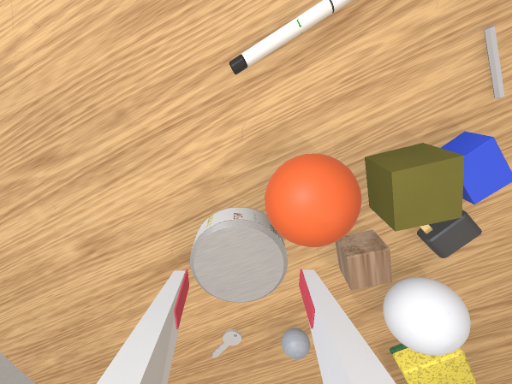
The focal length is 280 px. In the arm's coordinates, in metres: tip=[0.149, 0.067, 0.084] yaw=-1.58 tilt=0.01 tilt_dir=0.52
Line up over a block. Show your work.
Block: at (415, 186)
Spot straight below the gripper: (243, 230)
Gap right in the image ~ 0.121 m
Gap up in the image ~ 0.041 m
Image right, in the arm's axes = (cos(yaw), sin(yaw)) = (cos(-1.58), sin(-1.58)) = (-0.009, -1.000)
Image up, in the arm's axes = (-sin(yaw), cos(yaw)) = (1.000, -0.009)
Move = gap right * image right + gap up * image up = 0.121 * (-0.009, -1.000) + 0.041 * (1.000, -0.009) = (0.040, -0.121) m
New position = tip + move = (0.149, 0.067) + (0.040, -0.121) = (0.189, -0.054) m
Distance to move = sqrt(0.040**2 + (-0.121)**2) = 0.127 m
Lined up before the move (within 0.02 m)? 0.127 >= 0.02, so no
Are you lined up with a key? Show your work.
Key: at (228, 339)
Spot straight below the gripper: (243, 230)
Gap right in the image ~ -0.020 m
Gap up in the image ~ -0.154 m
Image right, in the arm's axes = (cos(yaw), sin(yaw)) = (cos(-1.58), sin(-1.58)) = (-0.009, -1.000)
Image up, in the arm's axes = (-sin(yaw), cos(yaw)) = (1.000, -0.009)
Move = gap right * image right + gap up * image up = -0.020 * (-0.009, -1.000) + (-0.154) * (1.000, -0.009) = (-0.154, 0.021) m
New position = tip + move = (0.149, 0.067) + (-0.154, 0.021) = (-0.005, 0.088) m
Distance to move = sqrt((-0.154)**2 + 0.021**2) = 0.155 m
Lined up (within 0.02 m)? 0.155 >= 0.02, so no
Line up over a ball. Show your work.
Ball: at (312, 200)
Spot straight below the gripper: (243, 230)
Gap right in the image ~ 0.045 m
Gap up in the image ~ 0.038 m
Image right, in the arm's axes = (cos(yaw), sin(yaw)) = (cos(-1.58), sin(-1.58)) = (-0.009, -1.000)
Image up, in the arm's axes = (-sin(yaw), cos(yaw)) = (1.000, -0.009)
Move = gap right * image right + gap up * image up = 0.045 * (-0.009, -1.000) + 0.038 * (1.000, -0.009) = (0.038, -0.045) m
New position = tip + move = (0.149, 0.067) + (0.038, -0.045) = (0.187, 0.022) m
Distance to move = sqrt(0.038**2 + (-0.045)**2) = 0.059 m
Lined up before the move (within 0.02 m)? 0.059 >= 0.02, so no
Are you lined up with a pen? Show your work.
Pen: at (286, 33)
Spot straight below the gripper: (243, 230)
Gap right in the image ~ 0.031 m
Gap up in the image ~ 0.141 m
Image right, in the arm's axes = (cos(yaw), sin(yaw)) = (cos(-1.58), sin(-1.58)) = (-0.009, -1.000)
Image up, in the arm's axes = (-sin(yaw), cos(yaw)) = (1.000, -0.009)
Move = gap right * image right + gap up * image up = 0.031 * (-0.009, -1.000) + 0.141 * (1.000, -0.009) = (0.141, -0.032) m
New position = tip + move = (0.149, 0.067) + (0.141, -0.032) = (0.290, 0.035) m
Distance to move = sqrt(0.141**2 + (-0.032)**2) = 0.145 m
Lined up (within 0.02 m)? 0.145 >= 0.02, so no
